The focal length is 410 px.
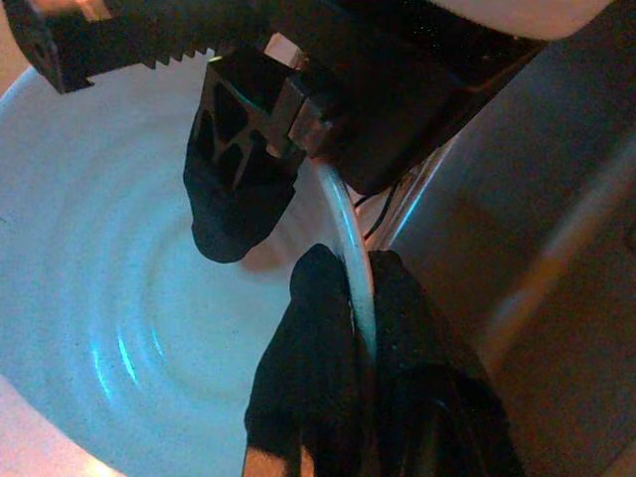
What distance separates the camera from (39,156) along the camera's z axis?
0.132 metres

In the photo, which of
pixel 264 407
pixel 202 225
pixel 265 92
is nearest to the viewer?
pixel 264 407

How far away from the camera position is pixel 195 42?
7.6 centimetres

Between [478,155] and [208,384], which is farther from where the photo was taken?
[478,155]

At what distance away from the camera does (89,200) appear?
147 millimetres

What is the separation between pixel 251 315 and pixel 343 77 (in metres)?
0.093

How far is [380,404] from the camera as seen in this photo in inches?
2.46

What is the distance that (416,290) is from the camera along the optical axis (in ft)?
0.237

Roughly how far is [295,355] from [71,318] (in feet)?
0.430

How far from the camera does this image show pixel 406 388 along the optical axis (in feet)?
0.191

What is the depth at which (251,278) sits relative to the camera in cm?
13.8

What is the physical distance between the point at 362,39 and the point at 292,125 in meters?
0.020

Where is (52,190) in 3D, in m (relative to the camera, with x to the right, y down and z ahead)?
(-0.095, -0.017, 0.141)

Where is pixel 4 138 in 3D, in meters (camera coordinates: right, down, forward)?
(-0.097, -0.031, 0.122)

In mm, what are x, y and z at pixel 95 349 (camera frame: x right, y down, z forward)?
(-87, 43, 155)

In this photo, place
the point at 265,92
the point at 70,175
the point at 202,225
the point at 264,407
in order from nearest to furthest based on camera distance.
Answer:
the point at 264,407 < the point at 265,92 < the point at 202,225 < the point at 70,175

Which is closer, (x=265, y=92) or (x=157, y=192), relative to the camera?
(x=265, y=92)

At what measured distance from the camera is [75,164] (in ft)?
0.456

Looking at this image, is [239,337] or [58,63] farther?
[239,337]

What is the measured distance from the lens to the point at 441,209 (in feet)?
1.520

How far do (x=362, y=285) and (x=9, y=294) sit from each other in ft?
0.464

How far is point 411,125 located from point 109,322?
144 mm
